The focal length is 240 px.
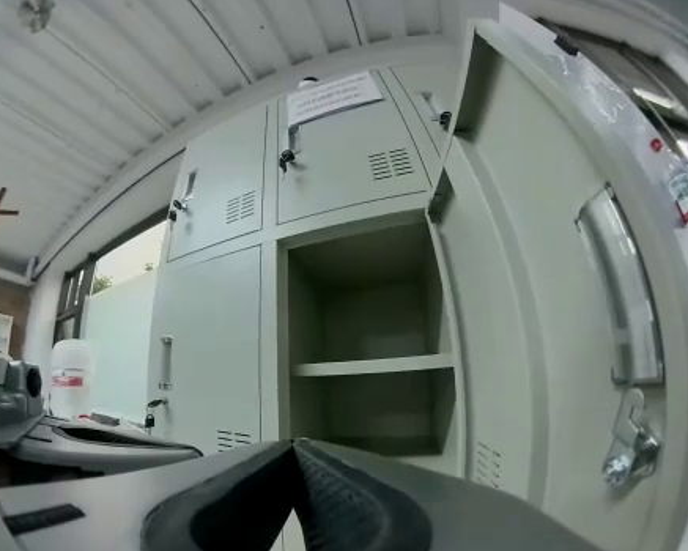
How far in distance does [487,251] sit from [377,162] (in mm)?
273

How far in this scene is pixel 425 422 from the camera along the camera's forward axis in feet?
1.880

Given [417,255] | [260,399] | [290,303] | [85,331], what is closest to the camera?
[260,399]

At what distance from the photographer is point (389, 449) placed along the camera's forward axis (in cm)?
49.5

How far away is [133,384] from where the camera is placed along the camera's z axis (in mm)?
1199

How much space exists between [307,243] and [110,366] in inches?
87.83

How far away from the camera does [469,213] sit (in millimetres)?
237

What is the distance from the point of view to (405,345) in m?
0.665

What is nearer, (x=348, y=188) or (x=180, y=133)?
(x=348, y=188)

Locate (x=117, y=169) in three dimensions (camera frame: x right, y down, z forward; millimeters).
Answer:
(-1923, -1084, 1524)

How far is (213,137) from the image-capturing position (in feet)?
1.943

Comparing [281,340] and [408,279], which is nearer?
[281,340]

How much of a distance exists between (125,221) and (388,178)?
2572mm

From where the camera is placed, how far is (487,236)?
8.29 inches

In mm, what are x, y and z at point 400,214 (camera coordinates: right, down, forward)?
(87, -94, 376)

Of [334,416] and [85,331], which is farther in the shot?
[85,331]

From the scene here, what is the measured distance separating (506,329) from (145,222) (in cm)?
261.2

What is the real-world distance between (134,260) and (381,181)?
2390mm

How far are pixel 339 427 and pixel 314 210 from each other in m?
0.588

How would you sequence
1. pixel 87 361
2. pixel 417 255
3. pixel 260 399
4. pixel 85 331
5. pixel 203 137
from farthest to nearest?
pixel 85 331 > pixel 87 361 > pixel 203 137 > pixel 417 255 > pixel 260 399

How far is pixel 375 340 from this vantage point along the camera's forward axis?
686 millimetres

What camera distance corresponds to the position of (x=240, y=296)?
37.2cm

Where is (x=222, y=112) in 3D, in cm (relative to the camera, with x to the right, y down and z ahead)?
(-70.9, -108.5, 130.8)
